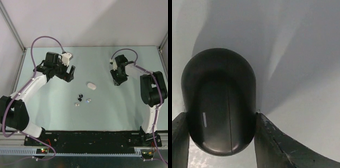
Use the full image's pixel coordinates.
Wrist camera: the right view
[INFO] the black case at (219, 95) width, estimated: 0.038 metres
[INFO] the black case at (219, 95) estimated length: 0.061 metres
